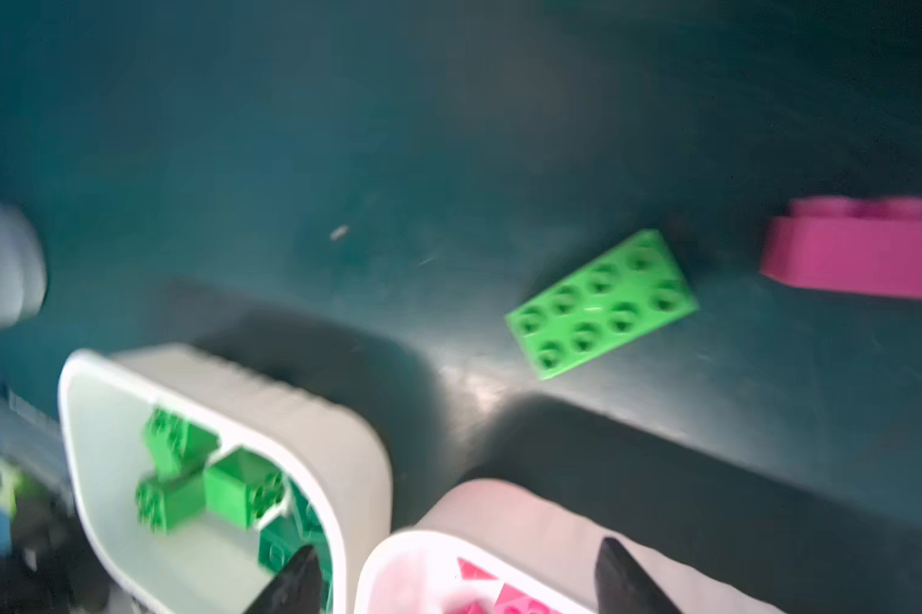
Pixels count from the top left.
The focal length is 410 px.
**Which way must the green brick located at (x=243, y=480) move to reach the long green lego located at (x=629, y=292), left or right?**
right

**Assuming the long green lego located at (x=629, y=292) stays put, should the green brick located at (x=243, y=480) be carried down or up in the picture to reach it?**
up

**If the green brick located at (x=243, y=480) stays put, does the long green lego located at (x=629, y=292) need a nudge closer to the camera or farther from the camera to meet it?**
farther

